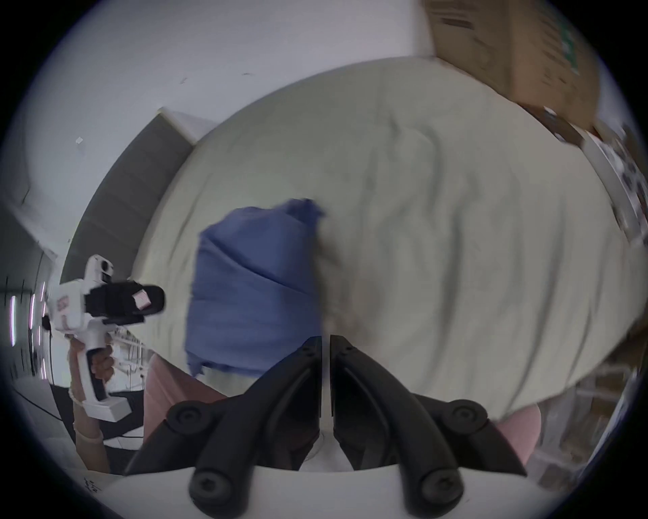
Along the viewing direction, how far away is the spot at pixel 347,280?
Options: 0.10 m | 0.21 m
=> 0.21 m
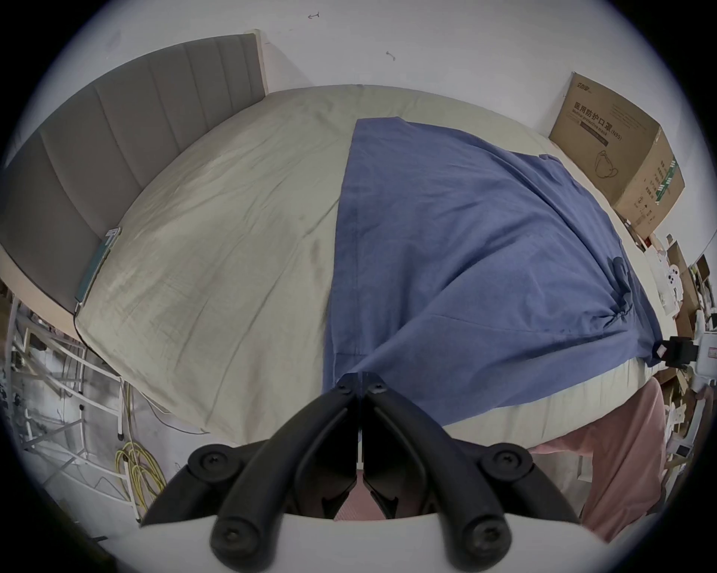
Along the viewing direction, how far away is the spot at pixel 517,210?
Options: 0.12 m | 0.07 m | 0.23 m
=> 0.23 m
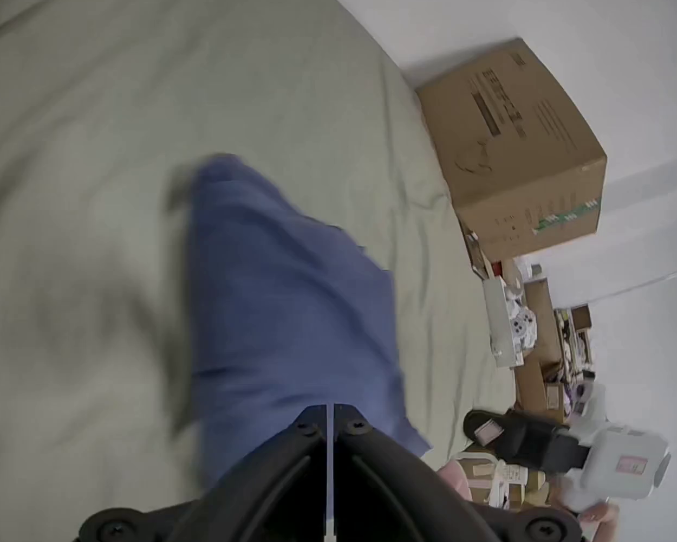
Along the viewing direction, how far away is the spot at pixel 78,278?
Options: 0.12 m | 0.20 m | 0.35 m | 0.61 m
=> 0.12 m
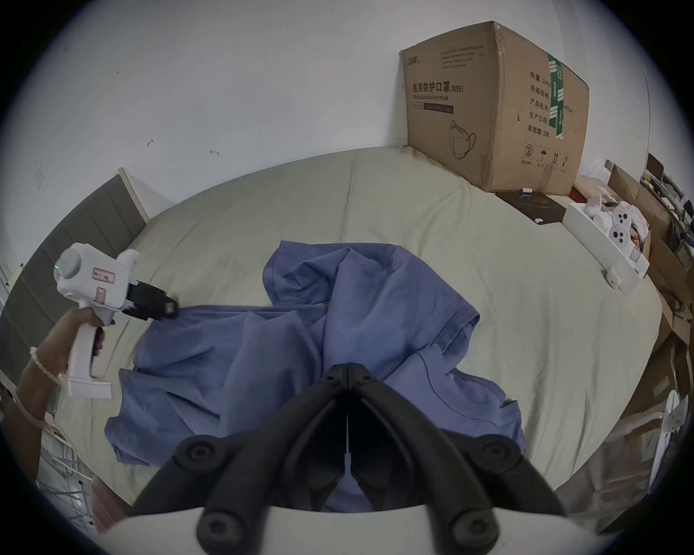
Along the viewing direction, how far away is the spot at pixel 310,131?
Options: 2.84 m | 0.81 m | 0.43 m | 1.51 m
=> 0.81 m
